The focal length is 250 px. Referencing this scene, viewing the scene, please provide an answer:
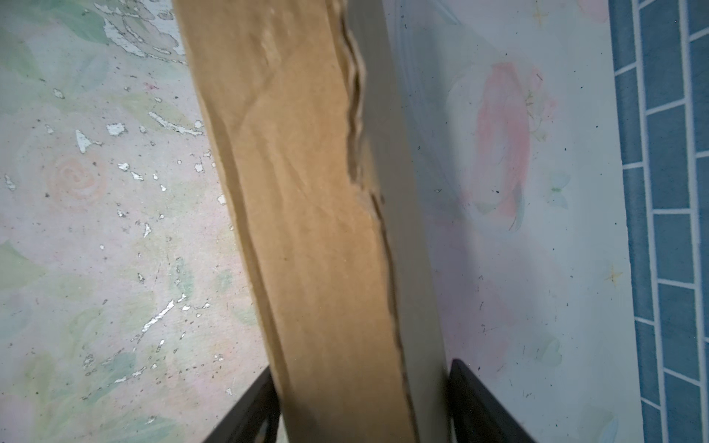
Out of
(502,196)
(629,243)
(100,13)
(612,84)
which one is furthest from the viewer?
(629,243)

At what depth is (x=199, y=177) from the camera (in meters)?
0.216

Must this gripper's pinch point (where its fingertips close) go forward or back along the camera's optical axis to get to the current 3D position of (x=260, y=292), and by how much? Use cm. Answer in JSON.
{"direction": "back", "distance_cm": 1.9}

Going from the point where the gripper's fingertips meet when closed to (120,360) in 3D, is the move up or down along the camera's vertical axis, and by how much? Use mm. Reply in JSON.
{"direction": "down", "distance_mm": 50}

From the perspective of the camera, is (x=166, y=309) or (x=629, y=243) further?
(x=629, y=243)

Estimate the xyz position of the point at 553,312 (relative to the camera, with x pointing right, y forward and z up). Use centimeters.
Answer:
(24.9, 32.3, -9.7)

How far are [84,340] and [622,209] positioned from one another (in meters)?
0.613

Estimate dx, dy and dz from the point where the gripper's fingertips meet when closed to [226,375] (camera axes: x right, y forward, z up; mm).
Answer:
(-121, 133, -72)

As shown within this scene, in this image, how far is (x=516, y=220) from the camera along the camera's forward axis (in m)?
0.303

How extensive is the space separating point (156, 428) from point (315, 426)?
9.28 inches

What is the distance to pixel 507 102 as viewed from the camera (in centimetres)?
29.3

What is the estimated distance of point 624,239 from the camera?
349 millimetres

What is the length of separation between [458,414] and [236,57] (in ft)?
0.393

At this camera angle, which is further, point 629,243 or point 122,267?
point 629,243

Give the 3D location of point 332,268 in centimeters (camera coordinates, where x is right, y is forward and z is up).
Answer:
(-0.8, 7.0, -1.0)

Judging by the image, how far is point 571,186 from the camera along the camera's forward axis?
32.2 centimetres

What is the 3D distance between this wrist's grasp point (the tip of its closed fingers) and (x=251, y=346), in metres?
0.177

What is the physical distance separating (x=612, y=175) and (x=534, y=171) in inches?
5.16

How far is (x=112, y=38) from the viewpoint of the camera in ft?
0.649

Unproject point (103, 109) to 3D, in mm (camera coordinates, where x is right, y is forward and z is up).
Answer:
(-203, 198, 91)

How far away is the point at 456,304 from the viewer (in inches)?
11.26

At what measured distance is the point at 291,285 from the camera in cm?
7.3

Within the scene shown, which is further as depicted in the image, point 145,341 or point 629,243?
point 629,243

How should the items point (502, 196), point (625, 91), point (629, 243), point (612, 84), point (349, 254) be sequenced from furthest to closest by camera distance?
point (629, 243) > point (625, 91) > point (612, 84) > point (502, 196) > point (349, 254)

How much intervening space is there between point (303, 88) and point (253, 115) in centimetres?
1.6

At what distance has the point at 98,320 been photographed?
0.202 m

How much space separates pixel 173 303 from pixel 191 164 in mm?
113
